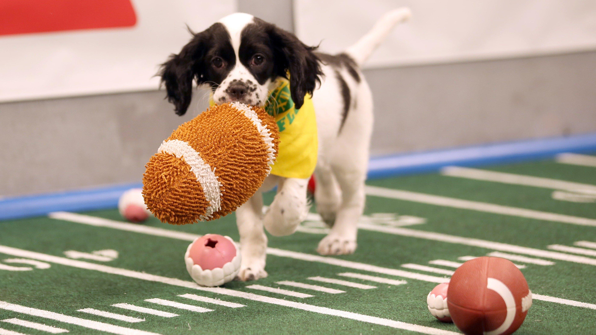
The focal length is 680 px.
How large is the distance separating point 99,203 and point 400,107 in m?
2.66

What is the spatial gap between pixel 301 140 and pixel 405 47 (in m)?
3.23

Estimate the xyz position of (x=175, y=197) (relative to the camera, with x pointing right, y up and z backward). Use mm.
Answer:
(-413, -101, -2309)

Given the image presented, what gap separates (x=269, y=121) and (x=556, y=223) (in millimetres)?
2023

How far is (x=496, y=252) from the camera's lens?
10.9 ft

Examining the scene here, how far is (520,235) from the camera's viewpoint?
3.60m

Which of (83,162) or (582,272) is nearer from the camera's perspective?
(582,272)

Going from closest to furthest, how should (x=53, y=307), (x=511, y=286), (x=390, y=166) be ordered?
(x=511, y=286) → (x=53, y=307) → (x=390, y=166)

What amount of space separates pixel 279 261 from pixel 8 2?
276 cm

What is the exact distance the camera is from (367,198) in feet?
15.8

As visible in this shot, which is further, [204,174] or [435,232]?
[435,232]

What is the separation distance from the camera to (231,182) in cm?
243

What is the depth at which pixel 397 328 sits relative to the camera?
2.26 meters

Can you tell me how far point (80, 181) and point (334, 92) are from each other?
269cm

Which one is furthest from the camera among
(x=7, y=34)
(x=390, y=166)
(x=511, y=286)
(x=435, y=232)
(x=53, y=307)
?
(x=390, y=166)

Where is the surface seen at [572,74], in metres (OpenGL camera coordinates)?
(2.54, 0.86, -6.32)

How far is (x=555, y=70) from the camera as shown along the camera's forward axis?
6270 mm

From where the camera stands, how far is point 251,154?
2.48 meters

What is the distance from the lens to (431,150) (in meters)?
6.01

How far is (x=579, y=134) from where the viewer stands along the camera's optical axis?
6422mm

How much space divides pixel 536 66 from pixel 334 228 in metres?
3.54

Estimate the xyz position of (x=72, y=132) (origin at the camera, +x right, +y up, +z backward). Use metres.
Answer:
(-1.67, 0.26, -5.06)
